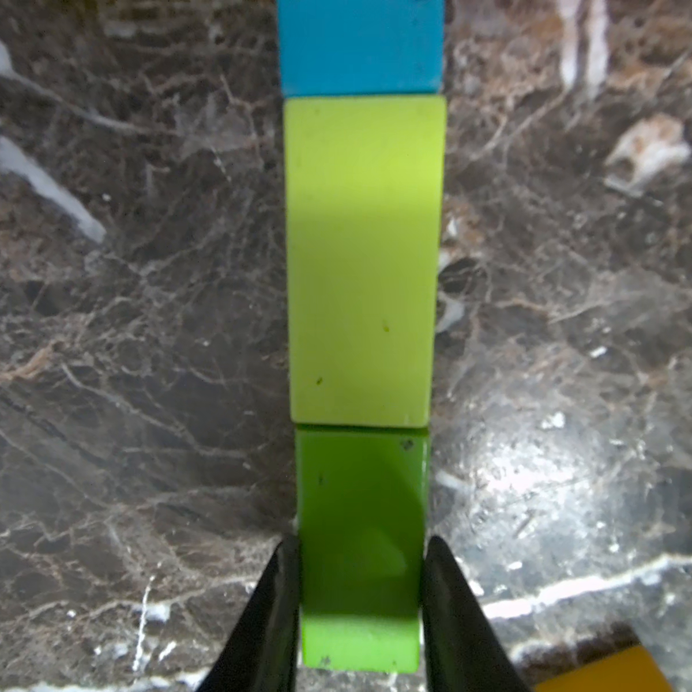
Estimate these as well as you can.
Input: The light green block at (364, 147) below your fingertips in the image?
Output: no
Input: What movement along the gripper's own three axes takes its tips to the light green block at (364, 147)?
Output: right 0.2 cm, then up 8.5 cm, then forward 1.6 cm
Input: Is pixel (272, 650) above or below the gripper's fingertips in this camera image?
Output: below
